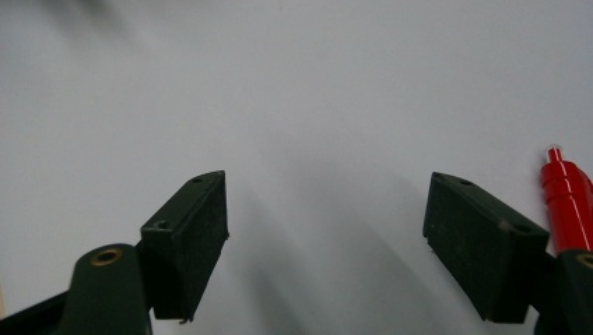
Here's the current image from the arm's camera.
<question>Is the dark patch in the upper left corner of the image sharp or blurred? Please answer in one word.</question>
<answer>Blurred</answer>
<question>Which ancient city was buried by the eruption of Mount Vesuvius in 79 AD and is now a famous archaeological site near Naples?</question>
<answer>Pompeii</answer>
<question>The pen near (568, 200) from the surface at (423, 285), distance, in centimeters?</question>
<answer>They're about 6.5 cm apart.</answer>
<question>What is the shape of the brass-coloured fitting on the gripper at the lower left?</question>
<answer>The fitting is shaped like a round ring.</answer>
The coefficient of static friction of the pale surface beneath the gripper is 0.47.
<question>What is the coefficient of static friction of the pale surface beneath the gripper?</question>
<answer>0.47</answer>
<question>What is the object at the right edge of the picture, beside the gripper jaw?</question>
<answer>A red pen or marker</answer>
